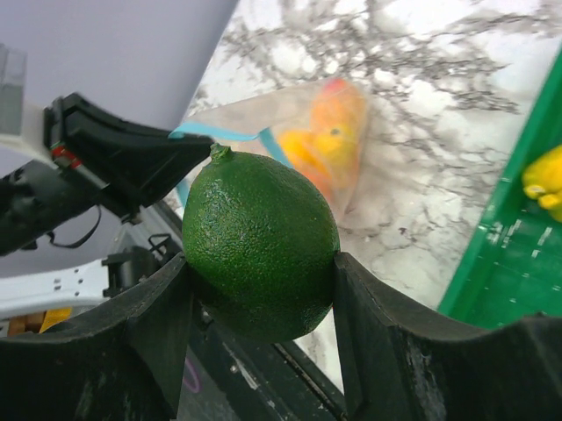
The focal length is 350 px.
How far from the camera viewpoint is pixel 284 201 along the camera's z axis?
121 mm

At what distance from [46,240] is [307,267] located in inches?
31.02

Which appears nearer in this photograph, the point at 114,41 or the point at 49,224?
the point at 49,224

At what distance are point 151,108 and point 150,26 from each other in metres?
0.156

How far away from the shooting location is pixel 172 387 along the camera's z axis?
0.321ft

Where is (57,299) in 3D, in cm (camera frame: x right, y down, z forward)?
(-31.6, 12.1, 47.5)

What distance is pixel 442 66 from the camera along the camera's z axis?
409mm

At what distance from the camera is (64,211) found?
282 mm

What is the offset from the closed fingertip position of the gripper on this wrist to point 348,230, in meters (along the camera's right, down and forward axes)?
(0.090, 0.003, 0.303)

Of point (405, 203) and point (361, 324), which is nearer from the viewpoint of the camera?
point (361, 324)

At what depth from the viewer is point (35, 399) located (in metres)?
0.050

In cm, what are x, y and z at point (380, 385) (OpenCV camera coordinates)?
(2.0, 3.6, 7.2)

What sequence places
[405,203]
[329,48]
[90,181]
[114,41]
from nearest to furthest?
[90,181]
[405,203]
[329,48]
[114,41]

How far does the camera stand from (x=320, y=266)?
0.405 feet

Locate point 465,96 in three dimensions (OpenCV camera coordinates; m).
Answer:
(0.207, -0.132, 0.388)

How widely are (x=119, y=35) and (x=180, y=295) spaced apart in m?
0.677

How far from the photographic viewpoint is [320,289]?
0.125 metres

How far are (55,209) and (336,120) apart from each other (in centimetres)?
27.7

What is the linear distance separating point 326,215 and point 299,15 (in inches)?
21.40

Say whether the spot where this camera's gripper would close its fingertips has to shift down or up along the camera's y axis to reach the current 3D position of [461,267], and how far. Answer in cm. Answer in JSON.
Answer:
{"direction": "down", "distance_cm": 2.9}

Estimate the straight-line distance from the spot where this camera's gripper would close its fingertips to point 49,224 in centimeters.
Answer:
23.5

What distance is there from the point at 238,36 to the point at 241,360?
1.895 feet

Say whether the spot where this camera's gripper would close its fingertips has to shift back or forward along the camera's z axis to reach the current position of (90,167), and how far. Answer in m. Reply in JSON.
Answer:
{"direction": "forward", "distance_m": 0.109}

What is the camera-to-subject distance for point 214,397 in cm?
54.6

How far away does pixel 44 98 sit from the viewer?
1.947 ft

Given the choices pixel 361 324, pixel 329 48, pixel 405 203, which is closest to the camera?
pixel 361 324

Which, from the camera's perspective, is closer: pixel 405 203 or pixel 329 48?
pixel 405 203
